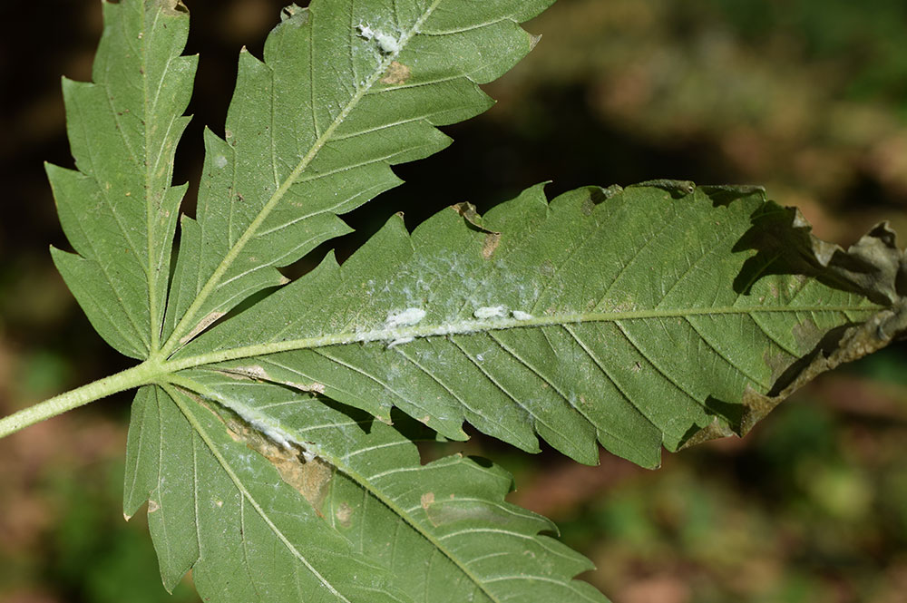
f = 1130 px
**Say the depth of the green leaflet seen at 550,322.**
About 11.7 cm.

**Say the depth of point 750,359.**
About 11.6 cm.

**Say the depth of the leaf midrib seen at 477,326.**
About 11.7 cm.

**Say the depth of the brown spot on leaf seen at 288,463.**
About 12.1 cm.

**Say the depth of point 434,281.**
About 11.8 cm.

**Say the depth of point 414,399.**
About 11.8 cm.

